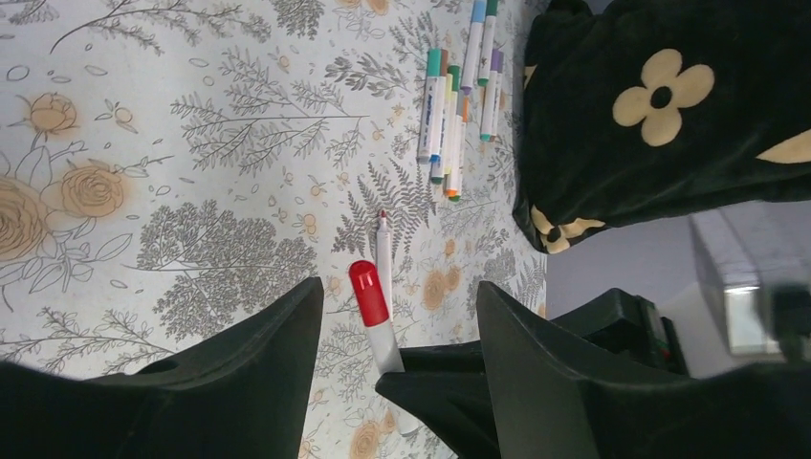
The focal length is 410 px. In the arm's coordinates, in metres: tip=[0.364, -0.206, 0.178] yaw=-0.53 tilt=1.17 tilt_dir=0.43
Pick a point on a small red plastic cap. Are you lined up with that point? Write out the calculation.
Small red plastic cap: at (364, 277)
Spot straight below the gripper: (183, 260)
Error right in the image ≈ 0.014 m
Error up in the image ≈ -0.001 m
Image right, in the arm's axes = (cos(yaw), sin(yaw)) = (cos(-0.53), sin(-0.53)) = (0.863, -0.506)
Image up, in the arm's axes = (-sin(yaw), cos(yaw)) = (0.506, 0.863)
Move = error right × image right + error up × image up = 0.014 × (0.863, -0.506) + (-0.001) × (0.506, 0.863) = (0.012, -0.008) m
New position = tip + move = (0.364, -0.206) + (0.012, -0.008) = (0.376, -0.214) m
Length of the move = √(0.012² + (-0.008)²) = 0.014 m
Lined up (within 0.02 m)? 0.014 < 0.02, so yes
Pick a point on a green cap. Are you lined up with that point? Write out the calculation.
Green cap: at (454, 71)
Spot straight below the gripper: (183, 260)
Error right in the image ≈ 0.287 m
Error up in the image ≈ 0.195 m
Image right, in the arm's axes = (cos(yaw), sin(yaw)) = (cos(-0.53), sin(-0.53)) = (0.863, -0.506)
Image up, in the arm's axes = (-sin(yaw), cos(yaw)) = (0.506, 0.863)
Move = error right × image right + error up × image up = 0.287 × (0.863, -0.506) + 0.195 × (0.506, 0.863) = (0.346, 0.023) m
New position = tip + move = (0.364, -0.206) + (0.346, 0.023) = (0.710, -0.183) m
Length of the move = √(0.346² + 0.023²) = 0.347 m
Lined up (within 0.02 m)? 0.347 ≥ 0.02, so no
